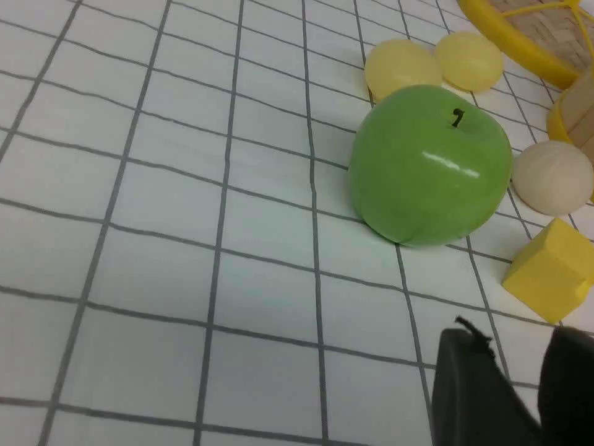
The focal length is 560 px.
- Range to pixel (x=5, y=390), in meters?
- Around 0.180 m.
- Tell me: the apple at (x=431, y=163) or the cream bun at (x=554, y=177), which is nearer the camera?
- The apple is closer to the camera.
- Depth of pixel (x=114, y=410) from the viewer, in meters?
- Depth: 0.188 m.
- Tell me whether pixel (x=211, y=235) is closer to the camera than pixel (x=160, y=425). (Y/N)
- N
- Which one is more distant from the lens: pixel (x=272, y=30) or pixel (x=400, y=154)?
- Pixel (x=272, y=30) is further away.
- 0.6 m — is pixel (x=60, y=66) closer than that to the camera? (Y/N)
- Y
